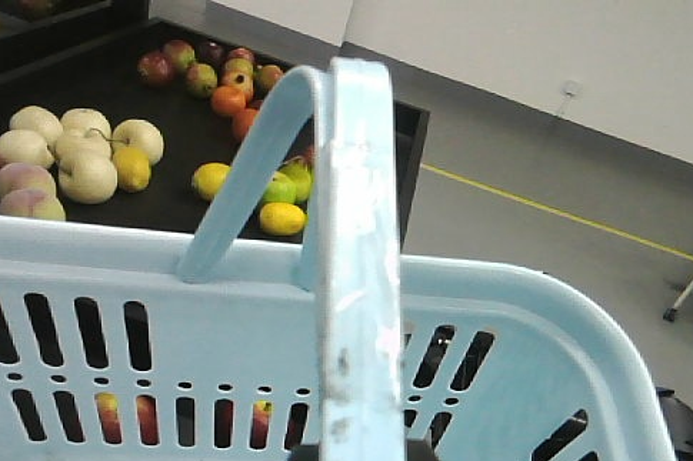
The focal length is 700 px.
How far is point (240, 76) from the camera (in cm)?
153.2
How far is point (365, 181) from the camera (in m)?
0.117
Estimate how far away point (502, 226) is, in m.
3.337
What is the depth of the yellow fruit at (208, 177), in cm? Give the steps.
Actual size ≈ 5.8 cm
Opposite edges: (200, 195), (216, 163)
Size in pixels = √((216 - 200)² + (195 - 163)²) = 36 px
Depth = focal length · actual size / size in pixels = 700 · 5.8 / 36 = 112.8 cm
